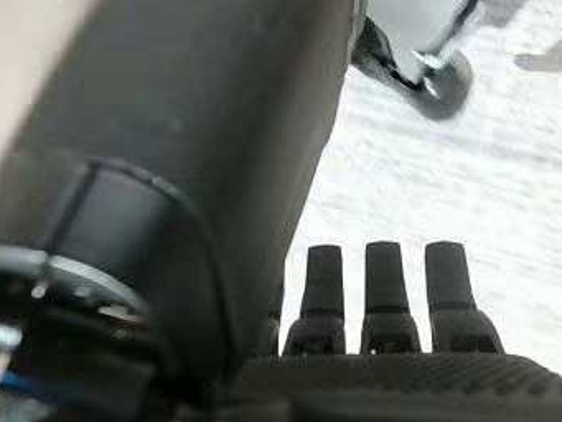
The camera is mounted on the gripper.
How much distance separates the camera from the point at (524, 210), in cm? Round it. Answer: Roughly 51 centimetres
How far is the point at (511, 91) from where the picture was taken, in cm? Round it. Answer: Roughly 52 centimetres
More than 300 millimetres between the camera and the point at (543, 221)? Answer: Yep
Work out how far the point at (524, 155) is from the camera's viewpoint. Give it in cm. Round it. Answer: Roughly 52 centimetres
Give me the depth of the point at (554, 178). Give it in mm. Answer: Roughly 508 millimetres
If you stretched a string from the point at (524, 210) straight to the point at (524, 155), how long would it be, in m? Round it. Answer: Roughly 0.06 metres
